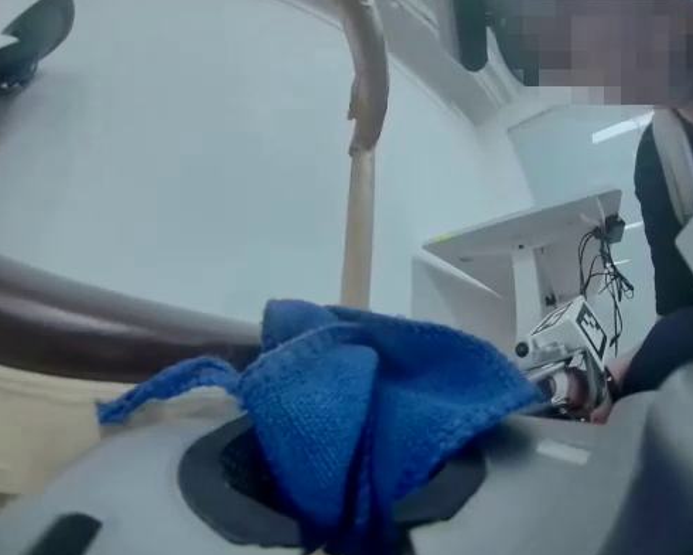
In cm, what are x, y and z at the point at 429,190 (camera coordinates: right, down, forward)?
(38.6, -40.1, 93.7)

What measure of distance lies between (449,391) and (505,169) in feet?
7.305

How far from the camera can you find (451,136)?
52.71 inches

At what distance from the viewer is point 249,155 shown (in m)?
0.479

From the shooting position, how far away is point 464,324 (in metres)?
0.921

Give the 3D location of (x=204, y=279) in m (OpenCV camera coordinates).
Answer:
(-0.286, 0.002, 0.374)

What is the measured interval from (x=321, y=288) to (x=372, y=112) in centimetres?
40.3

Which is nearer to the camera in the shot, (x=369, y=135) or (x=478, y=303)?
(x=369, y=135)

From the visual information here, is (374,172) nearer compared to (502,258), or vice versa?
(374,172)

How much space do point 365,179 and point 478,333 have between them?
1.091 m

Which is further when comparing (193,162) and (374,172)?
(193,162)

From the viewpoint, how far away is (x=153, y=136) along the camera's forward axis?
33.6 centimetres

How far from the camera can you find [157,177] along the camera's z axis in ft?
1.111

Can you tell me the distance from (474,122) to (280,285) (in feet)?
8.171

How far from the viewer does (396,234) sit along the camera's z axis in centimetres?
73.5

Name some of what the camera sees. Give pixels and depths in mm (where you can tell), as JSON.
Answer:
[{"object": "leg", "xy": [358, 218], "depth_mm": 205}, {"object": "cloth", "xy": [358, 404]}]

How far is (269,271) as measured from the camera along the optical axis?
1.508ft

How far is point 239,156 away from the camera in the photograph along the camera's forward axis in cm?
46.2
